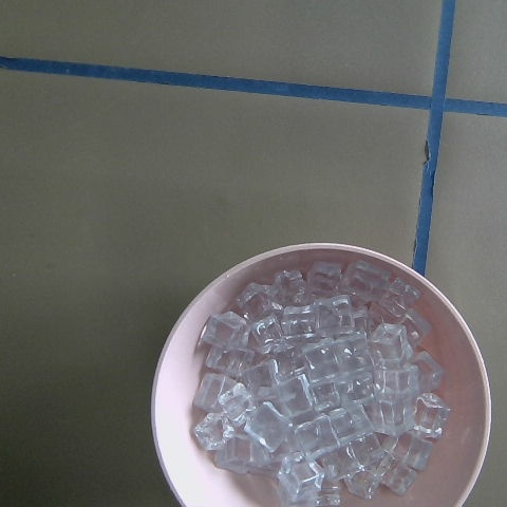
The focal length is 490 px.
**Is the ice at (432,412) slimmer than 0.05 meters? Reply YES or NO.**
YES

**Which way, left or right, should the ice at (432,412) be dragged across the image to reach the pink bowl at (198,483)?**
left

